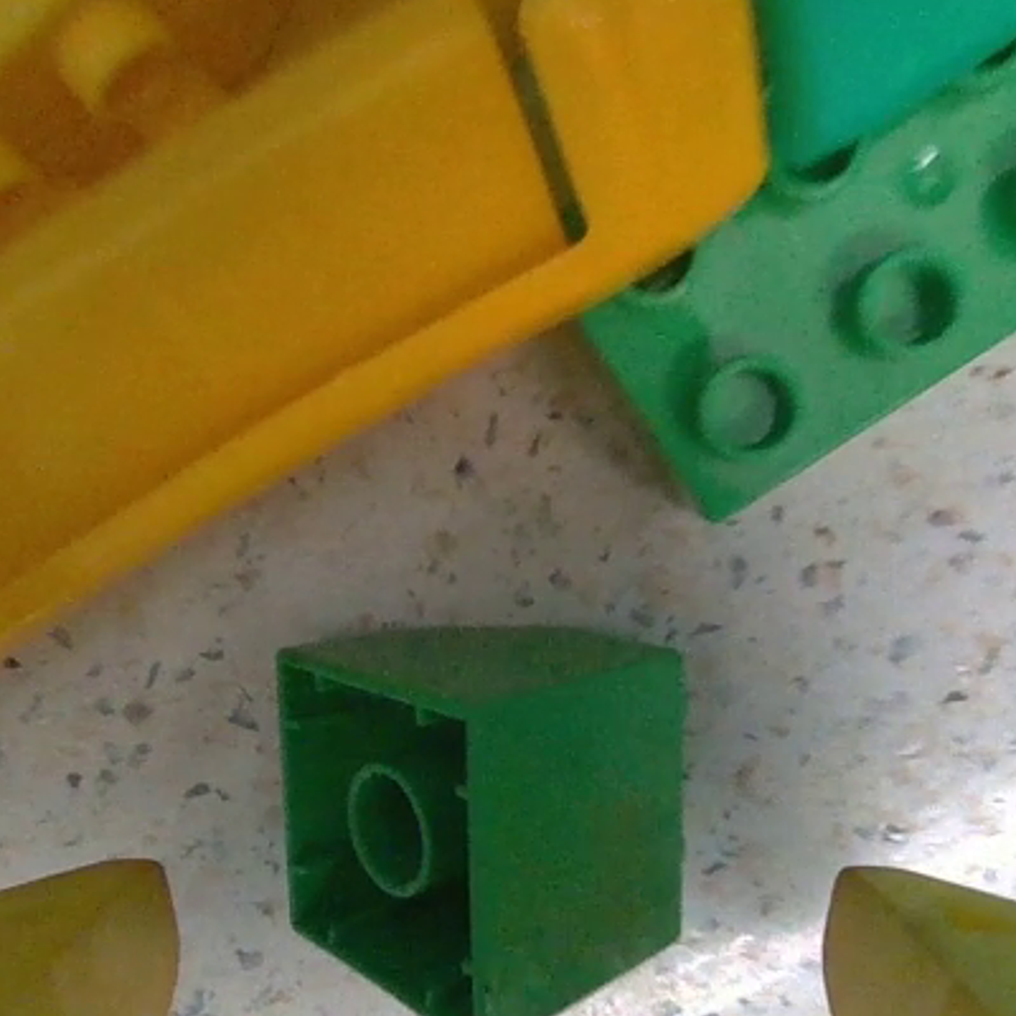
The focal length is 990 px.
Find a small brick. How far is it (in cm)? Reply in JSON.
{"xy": [483, 821], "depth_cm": 8.5}
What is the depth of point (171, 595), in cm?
11.4
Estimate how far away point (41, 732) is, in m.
0.117
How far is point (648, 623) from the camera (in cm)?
11.1
